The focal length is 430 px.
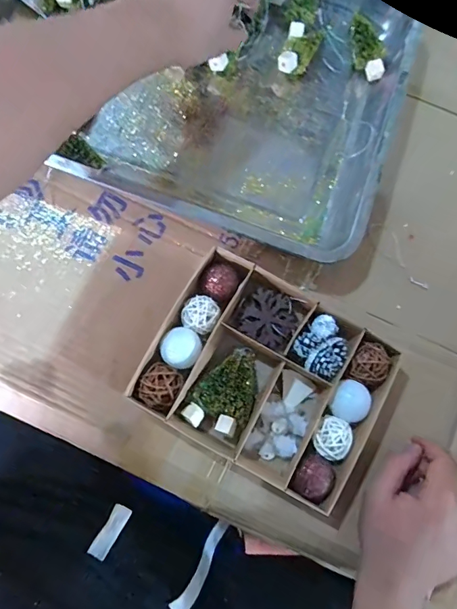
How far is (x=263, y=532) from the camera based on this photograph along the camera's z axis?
0.416 metres

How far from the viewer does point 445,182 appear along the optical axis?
472mm

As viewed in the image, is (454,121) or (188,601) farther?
(454,121)

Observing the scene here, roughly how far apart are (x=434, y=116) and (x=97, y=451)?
20.22 inches

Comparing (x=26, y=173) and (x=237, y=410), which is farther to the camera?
(x=237, y=410)

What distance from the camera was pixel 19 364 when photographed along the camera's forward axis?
421mm

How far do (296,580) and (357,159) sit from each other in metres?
0.495

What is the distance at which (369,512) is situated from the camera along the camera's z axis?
0.378m

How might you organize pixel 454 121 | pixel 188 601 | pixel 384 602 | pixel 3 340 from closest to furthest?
pixel 384 602
pixel 188 601
pixel 3 340
pixel 454 121

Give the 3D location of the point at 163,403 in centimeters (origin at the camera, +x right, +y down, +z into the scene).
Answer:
(-6.0, 9.1, 39.5)

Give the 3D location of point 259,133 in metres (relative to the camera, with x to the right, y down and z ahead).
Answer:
(0.034, -0.191, 0.477)

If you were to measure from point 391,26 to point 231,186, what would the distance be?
26.5 cm

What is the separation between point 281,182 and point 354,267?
12.2 cm

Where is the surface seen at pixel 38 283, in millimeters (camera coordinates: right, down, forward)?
(-196, -22, 441)

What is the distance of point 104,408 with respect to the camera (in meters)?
0.418

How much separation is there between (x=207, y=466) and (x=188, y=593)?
111 mm

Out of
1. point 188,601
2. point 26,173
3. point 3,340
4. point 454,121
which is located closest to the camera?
point 26,173

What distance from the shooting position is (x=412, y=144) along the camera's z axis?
0.481 meters

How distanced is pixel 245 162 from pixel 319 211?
97mm

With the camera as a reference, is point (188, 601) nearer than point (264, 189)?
Yes

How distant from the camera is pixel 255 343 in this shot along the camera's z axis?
41.8cm

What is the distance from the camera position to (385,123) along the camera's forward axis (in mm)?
437

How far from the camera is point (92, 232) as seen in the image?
453 mm
